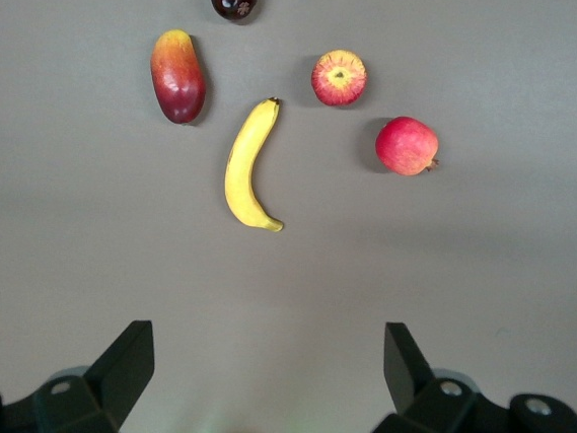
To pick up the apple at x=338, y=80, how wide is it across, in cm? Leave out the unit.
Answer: 6.8
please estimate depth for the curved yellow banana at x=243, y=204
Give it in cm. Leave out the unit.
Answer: 55.5
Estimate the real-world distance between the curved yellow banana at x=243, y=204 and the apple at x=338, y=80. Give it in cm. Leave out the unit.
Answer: 21.1
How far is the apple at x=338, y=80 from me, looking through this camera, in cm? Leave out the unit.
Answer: 48.5
